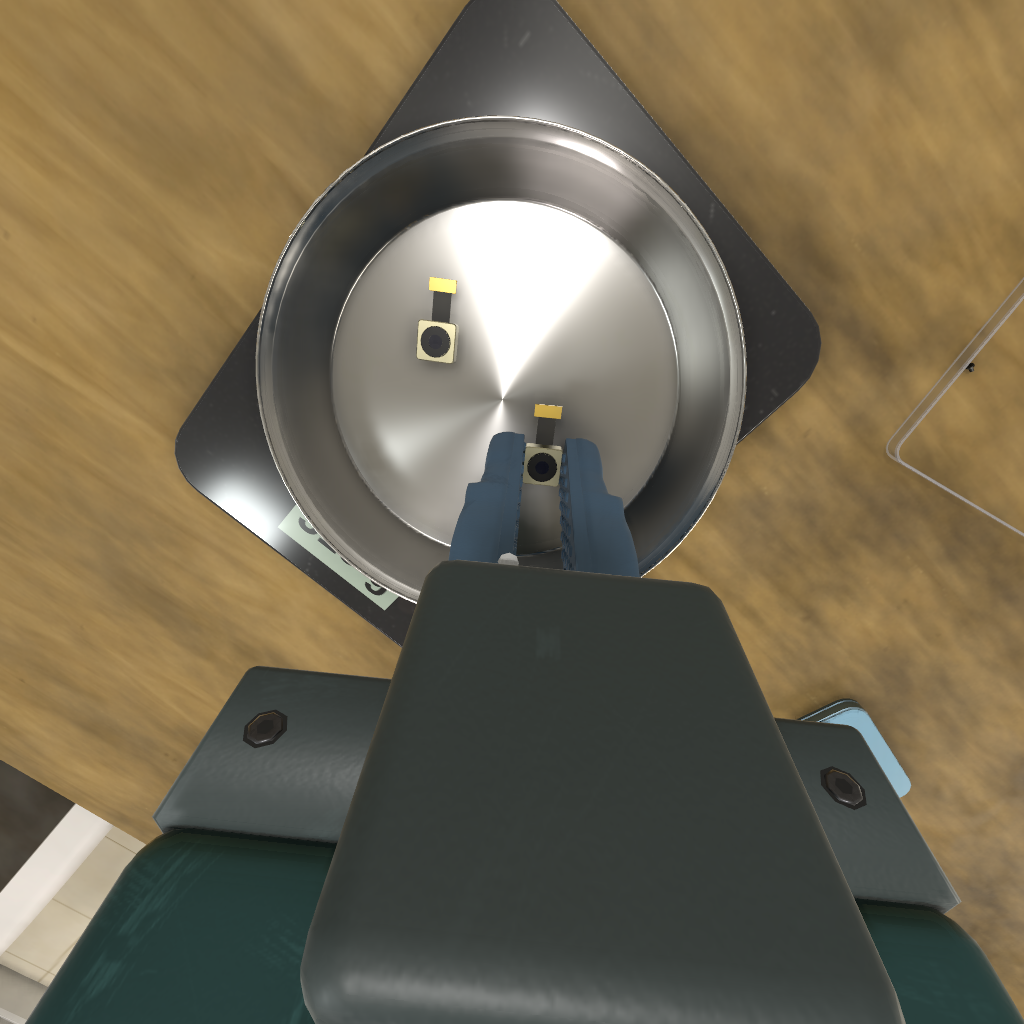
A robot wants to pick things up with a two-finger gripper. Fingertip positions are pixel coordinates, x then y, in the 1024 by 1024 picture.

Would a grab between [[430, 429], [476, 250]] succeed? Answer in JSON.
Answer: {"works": true}

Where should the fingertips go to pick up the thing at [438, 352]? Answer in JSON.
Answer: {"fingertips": [[388, 329], [489, 353]]}

